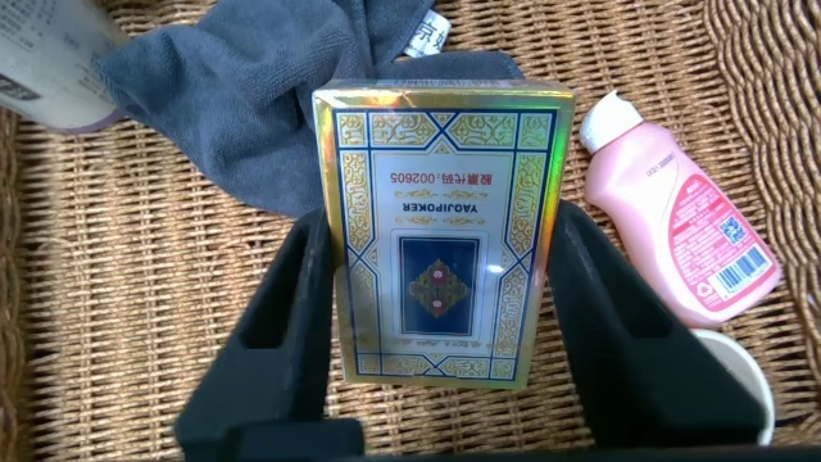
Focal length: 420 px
Query: Let's figure out how wide the card box is. Answer in a sentence.
Result: The card box is roughly 6.1 cm across.
Query: Report the depth value at the card box. Answer in a sentence.
Result: From the viewpoint of this photo, the card box is 11.5 cm away.
